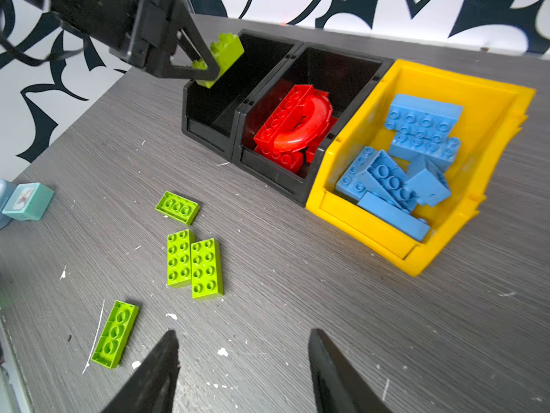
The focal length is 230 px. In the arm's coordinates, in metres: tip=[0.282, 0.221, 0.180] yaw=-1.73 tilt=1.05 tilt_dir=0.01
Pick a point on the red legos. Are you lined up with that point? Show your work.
Red legos: at (294, 121)
Spot straight below the gripper: (290, 352)
Gap right in the image ≈ 0.037 m
Gap up in the image ≈ 0.246 m
Image right, in the arm's axes = (cos(yaw), sin(yaw)) = (cos(-1.73), sin(-1.73)) = (-0.159, -0.987)
Image up, in the arm's axes = (-sin(yaw), cos(yaw)) = (0.987, -0.159)
Move = gap right × image right + gap up × image up = 0.037 × (-0.159, -0.987) + 0.246 × (0.987, -0.159) = (0.237, -0.076) m
Goal = tip + move = (0.282, 0.221) + (0.237, -0.076) = (0.519, 0.145) m
Length of the move = √(0.237² + (-0.076)²) = 0.249 m
Lined up (within 0.02 m)? 0.249 ≥ 0.02, so no
